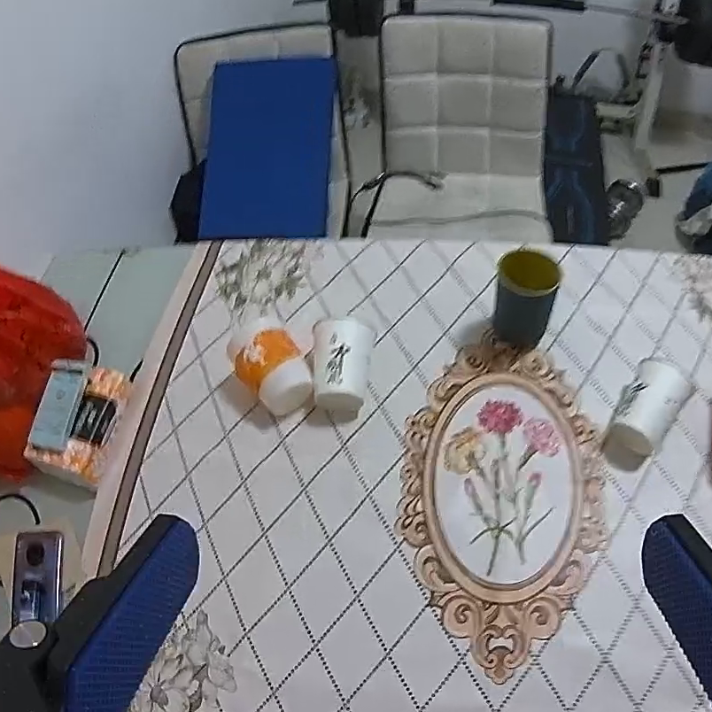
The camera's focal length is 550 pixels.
If the robot pushed the white cup seen at x=342, y=338 sideways toward the dark green cup seen at x=529, y=279, would it push to the right or left, as seen by the camera? Right.
Within the frame, could more equal-width items be lined up side by side to the right of the dark green cup seen at x=529, y=279 than to its left? No.
